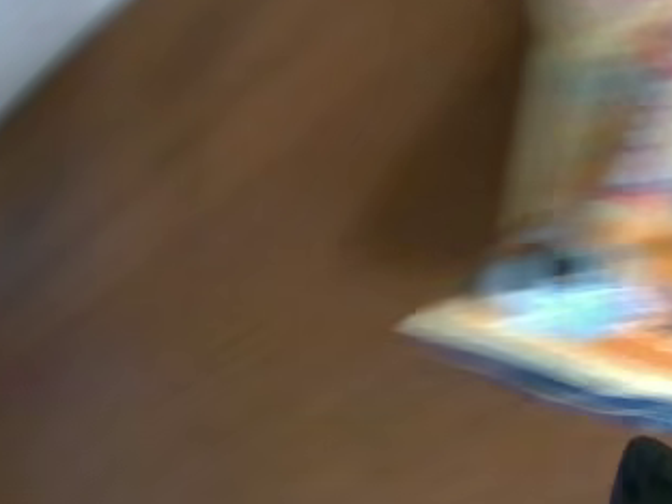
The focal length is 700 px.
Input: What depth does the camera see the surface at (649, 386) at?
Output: Roughly 25 cm.
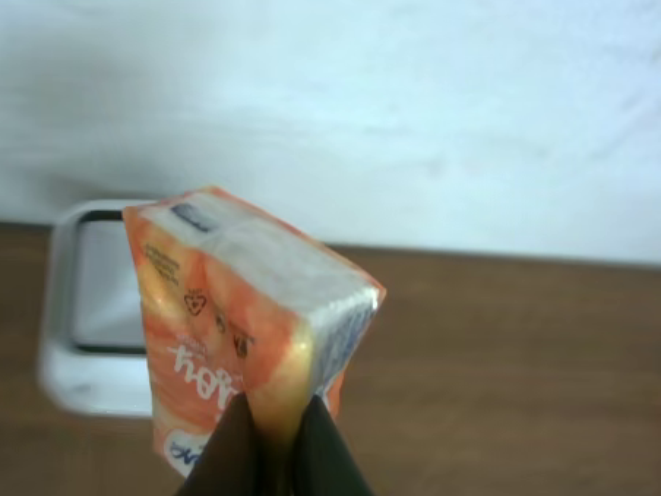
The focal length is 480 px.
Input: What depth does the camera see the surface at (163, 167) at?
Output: Roughly 30 cm.
